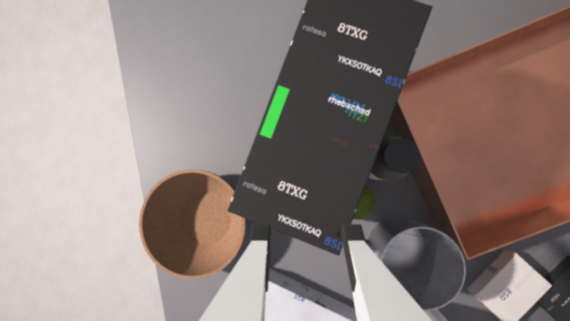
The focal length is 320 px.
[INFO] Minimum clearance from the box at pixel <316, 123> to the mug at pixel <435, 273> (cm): 3.1 cm
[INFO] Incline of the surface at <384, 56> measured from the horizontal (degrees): 0 deg
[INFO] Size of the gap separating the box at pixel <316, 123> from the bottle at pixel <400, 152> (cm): 1.1 cm
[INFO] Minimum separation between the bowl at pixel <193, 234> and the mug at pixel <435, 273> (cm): 11.0 cm
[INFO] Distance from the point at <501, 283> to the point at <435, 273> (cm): 8.3 cm
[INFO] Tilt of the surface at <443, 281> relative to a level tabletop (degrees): 89 deg
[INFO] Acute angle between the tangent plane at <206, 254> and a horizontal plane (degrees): 47 deg
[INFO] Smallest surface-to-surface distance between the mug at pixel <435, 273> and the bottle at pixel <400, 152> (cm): 4.6 cm
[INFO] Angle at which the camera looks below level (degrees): 85 deg
